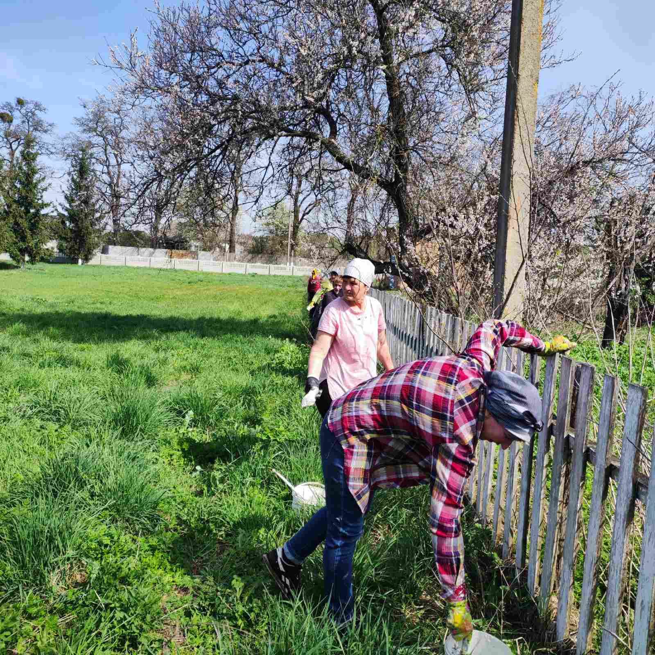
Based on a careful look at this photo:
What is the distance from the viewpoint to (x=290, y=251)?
1434cm

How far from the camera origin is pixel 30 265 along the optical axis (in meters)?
38.0

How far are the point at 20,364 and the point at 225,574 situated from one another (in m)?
4.95

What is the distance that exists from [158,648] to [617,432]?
9.43ft

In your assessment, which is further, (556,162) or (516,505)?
(556,162)

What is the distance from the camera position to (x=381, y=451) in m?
2.18

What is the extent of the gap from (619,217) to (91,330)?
28.4 feet

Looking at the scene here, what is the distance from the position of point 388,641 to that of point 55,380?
15.5 ft

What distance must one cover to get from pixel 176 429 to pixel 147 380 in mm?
1741

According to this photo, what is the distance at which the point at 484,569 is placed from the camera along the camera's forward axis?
2912mm

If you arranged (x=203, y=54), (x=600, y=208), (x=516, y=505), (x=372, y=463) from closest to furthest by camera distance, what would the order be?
(x=372, y=463), (x=516, y=505), (x=600, y=208), (x=203, y=54)

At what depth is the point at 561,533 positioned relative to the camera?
2428 millimetres

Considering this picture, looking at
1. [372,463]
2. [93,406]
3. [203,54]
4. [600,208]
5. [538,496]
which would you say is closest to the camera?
[372,463]

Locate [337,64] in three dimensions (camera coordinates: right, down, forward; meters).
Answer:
(0.14, -3.94, 8.17)

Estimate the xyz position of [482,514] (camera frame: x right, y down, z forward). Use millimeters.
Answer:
(943, 1138, 3324)

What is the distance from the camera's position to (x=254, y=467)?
152 inches

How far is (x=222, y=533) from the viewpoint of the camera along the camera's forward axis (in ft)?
10.5

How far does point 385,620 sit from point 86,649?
1.21m

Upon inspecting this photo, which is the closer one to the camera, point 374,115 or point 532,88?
point 532,88

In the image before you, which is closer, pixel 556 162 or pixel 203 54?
pixel 556 162

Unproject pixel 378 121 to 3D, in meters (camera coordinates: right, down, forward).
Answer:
(0.71, -2.85, 7.55)

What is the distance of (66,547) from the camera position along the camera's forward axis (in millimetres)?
2719

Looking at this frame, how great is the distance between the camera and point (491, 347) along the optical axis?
92.7 inches
